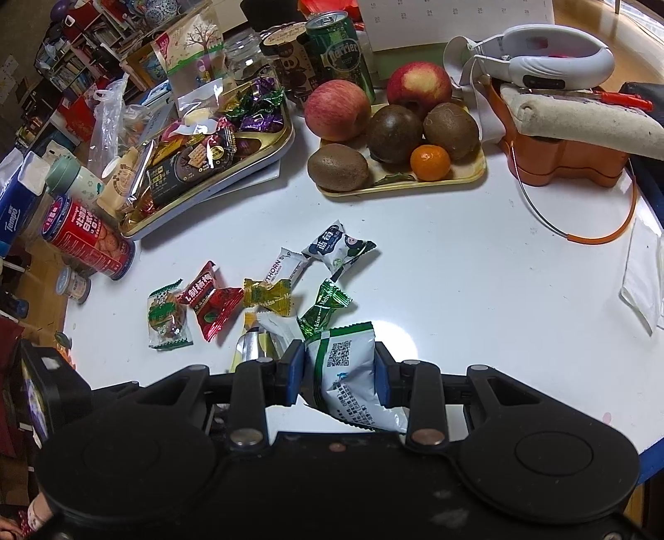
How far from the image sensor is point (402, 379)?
0.095 m

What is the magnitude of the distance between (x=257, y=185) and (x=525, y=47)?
1.208ft

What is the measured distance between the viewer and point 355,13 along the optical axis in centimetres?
40.6

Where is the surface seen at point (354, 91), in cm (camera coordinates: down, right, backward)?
(-20.2, 1.6, -30.3)

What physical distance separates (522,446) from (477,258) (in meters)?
0.237

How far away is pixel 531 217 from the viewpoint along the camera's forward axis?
0.259 meters

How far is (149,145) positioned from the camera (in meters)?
0.384

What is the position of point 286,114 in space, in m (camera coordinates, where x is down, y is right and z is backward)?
(-0.198, -0.066, -0.348)

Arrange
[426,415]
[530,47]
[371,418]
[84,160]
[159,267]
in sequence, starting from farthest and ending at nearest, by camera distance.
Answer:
[84,160]
[159,267]
[530,47]
[371,418]
[426,415]

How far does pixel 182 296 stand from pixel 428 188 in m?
0.289

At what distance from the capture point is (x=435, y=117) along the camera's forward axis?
0.278 m

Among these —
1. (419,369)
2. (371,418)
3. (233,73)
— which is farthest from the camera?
(233,73)

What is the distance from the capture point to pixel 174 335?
314 millimetres

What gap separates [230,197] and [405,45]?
1.003ft

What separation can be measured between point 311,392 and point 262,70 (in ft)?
1.652

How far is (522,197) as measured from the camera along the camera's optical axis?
0.886 ft

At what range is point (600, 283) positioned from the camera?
0.212m

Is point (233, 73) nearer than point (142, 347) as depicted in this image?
No

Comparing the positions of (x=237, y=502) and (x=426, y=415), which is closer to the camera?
(x=237, y=502)

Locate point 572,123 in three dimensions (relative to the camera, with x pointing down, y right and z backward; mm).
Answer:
(-128, 199, -186)

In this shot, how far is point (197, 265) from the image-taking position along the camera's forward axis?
360 millimetres

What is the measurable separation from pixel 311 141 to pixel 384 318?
26.0cm

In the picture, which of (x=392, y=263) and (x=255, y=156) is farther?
(x=255, y=156)
